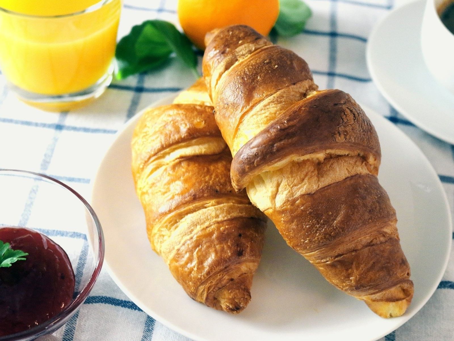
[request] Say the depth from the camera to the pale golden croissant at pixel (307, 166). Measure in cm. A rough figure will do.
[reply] 30 cm
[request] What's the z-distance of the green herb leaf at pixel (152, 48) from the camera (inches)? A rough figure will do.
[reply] 17 in
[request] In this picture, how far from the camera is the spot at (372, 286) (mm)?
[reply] 304 mm
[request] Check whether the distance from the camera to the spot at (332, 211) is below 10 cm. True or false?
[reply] false
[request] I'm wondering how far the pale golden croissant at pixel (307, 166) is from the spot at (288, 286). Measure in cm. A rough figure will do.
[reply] 6 cm
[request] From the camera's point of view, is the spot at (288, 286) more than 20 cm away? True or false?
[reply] true
